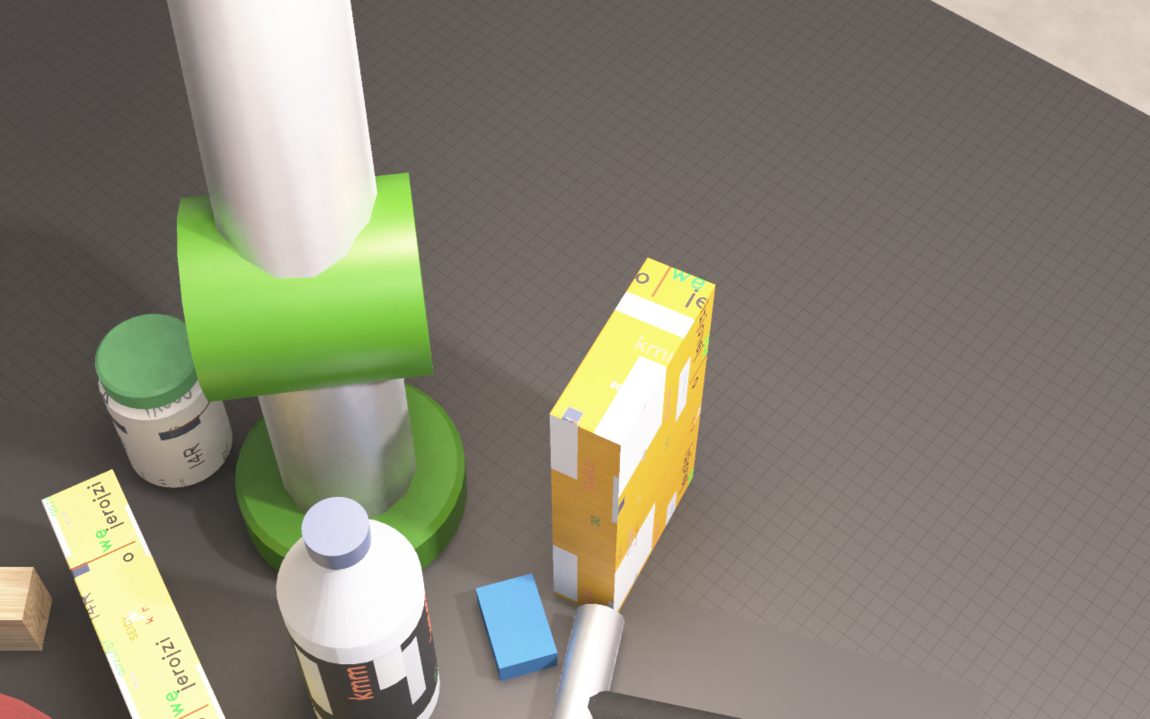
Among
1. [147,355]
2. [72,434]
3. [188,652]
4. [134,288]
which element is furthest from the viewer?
[134,288]

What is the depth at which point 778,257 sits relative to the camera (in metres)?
1.03

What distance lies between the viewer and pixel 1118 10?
203.1 cm

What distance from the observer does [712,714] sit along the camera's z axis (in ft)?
2.72

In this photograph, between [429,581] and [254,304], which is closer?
[254,304]

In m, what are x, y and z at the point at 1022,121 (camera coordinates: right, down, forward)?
(0.306, -0.163, 1.098)

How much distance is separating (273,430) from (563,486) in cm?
15.7

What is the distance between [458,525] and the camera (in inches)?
35.86

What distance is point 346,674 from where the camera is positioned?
0.76m

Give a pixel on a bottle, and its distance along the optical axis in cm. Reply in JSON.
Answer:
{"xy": [358, 616], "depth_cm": 73.5}

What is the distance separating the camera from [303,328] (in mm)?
721

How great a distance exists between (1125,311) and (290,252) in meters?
0.56

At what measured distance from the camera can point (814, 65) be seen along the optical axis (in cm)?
112.9

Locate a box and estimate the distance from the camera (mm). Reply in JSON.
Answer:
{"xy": [628, 435], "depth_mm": 738}

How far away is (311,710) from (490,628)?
104 mm

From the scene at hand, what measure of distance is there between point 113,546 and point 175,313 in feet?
0.78

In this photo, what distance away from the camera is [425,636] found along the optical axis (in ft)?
2.59

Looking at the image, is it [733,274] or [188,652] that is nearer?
[188,652]

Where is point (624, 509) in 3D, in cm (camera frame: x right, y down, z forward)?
(2.5, 7.4, 79.4)
